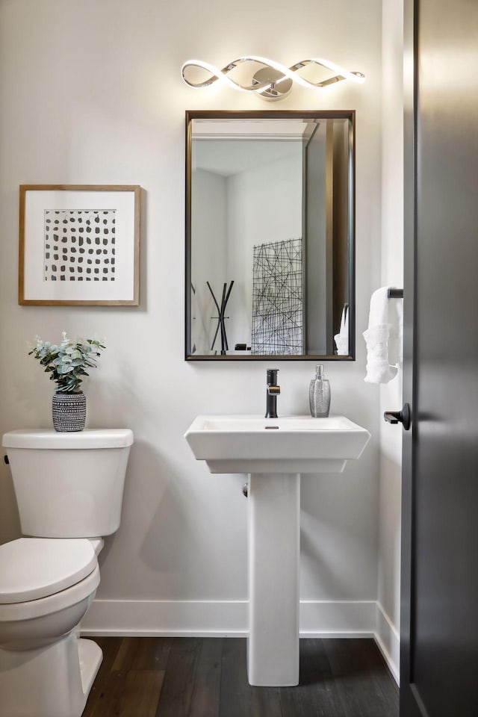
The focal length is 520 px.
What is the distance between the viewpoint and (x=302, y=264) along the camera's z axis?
2.00m

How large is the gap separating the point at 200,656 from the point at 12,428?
110 cm

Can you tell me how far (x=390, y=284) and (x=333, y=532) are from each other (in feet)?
3.21

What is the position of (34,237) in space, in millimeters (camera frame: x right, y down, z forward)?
(-787, -467, 2004)

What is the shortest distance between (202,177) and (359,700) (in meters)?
1.87

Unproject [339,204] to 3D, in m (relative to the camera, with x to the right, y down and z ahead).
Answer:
(0.39, -0.59, 2.01)

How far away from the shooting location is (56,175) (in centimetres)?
201

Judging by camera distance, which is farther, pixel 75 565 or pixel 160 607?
pixel 160 607

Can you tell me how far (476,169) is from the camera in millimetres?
869

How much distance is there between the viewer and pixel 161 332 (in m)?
2.02

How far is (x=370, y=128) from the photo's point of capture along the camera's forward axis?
2.01 metres

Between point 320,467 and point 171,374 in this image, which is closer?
point 320,467

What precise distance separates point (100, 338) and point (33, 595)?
3.17 feet

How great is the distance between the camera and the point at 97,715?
5.05ft

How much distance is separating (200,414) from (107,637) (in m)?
0.92

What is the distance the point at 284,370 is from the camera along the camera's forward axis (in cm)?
203

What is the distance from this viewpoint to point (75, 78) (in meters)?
2.00

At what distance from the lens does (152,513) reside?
6.68 ft

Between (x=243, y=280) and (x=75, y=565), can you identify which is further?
(x=243, y=280)

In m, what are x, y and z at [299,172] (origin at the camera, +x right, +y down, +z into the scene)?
(0.23, -0.71, 2.00)

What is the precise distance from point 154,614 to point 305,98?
81.7 inches
